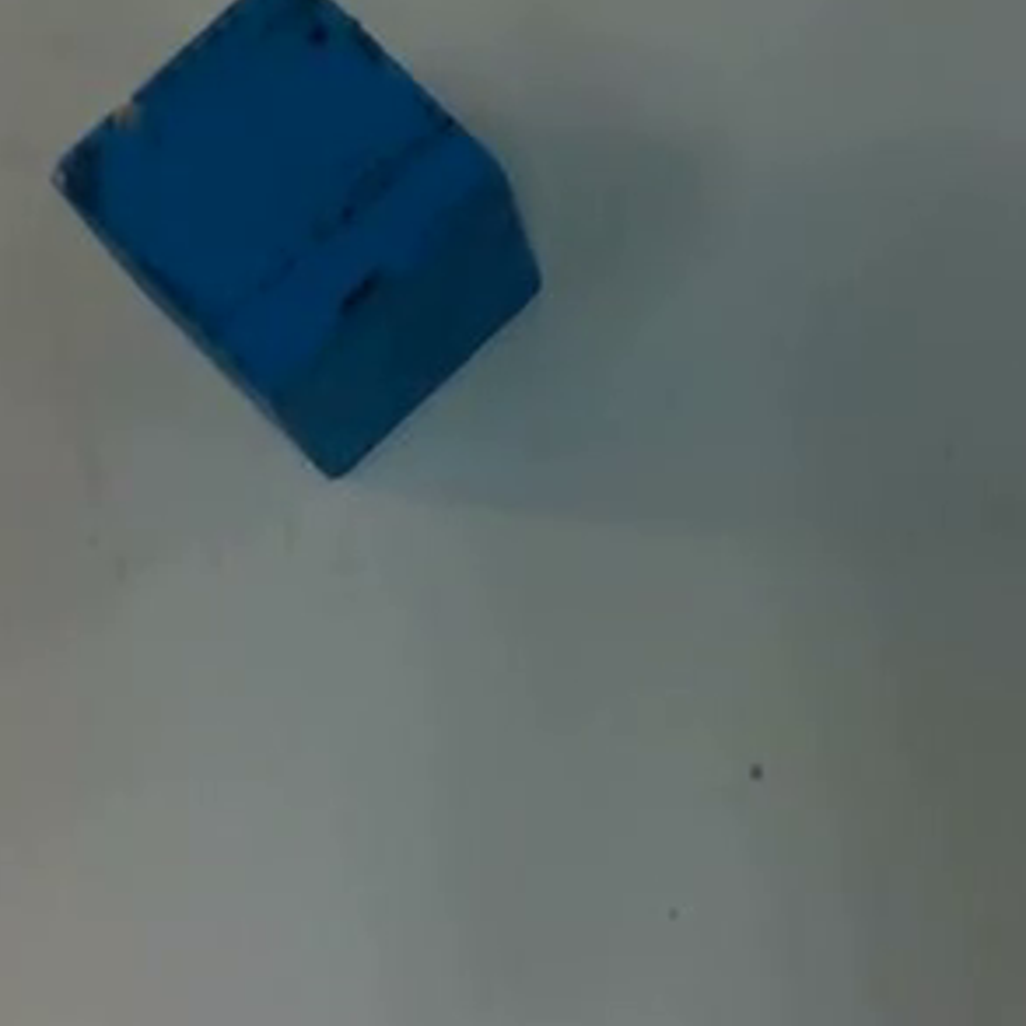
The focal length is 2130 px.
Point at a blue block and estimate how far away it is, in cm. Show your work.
Position in the image: (306, 211)
Edge pixels: (169, 63), (457, 369)
Size in pixels = √((457 - 169)² + (369 - 63)²) = 420 px
Actual size ≈ 6.6 cm
Distance from the camera = focal length × actual size / size in pixels = 2130 × 6.6 / 420 = 33.5 cm
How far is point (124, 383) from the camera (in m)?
0.363
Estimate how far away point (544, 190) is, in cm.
36.5
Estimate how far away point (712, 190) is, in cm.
36.3
